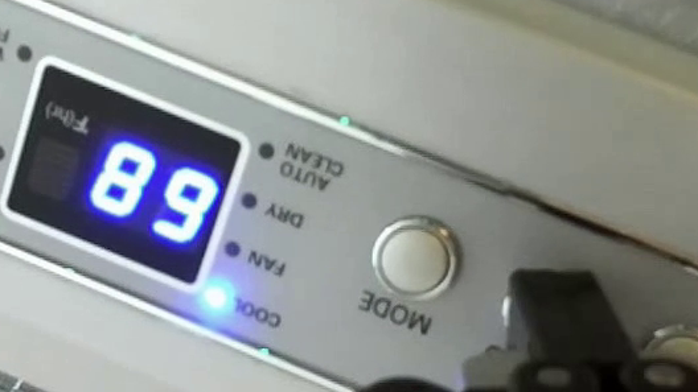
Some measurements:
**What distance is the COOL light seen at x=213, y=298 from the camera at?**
186 millimeters.

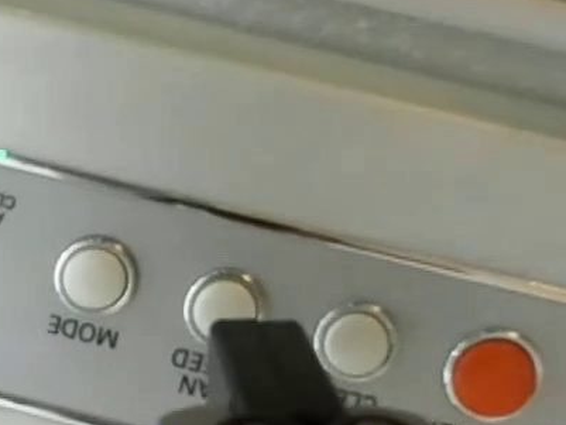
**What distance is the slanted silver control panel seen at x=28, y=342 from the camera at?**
197 millimeters.

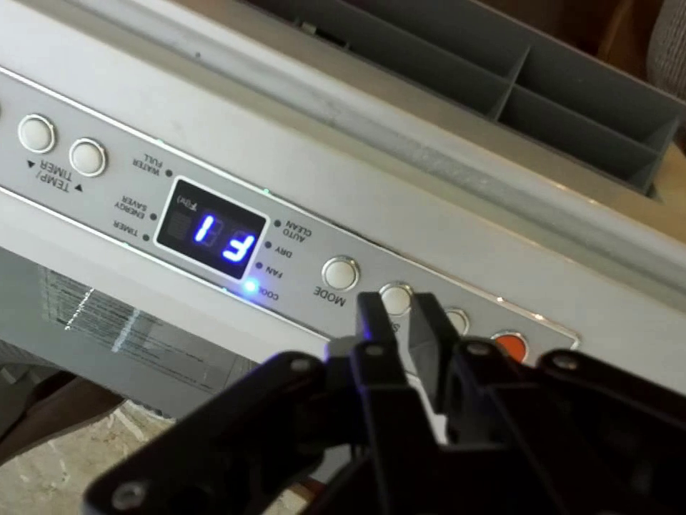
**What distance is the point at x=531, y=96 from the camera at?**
260 millimeters.

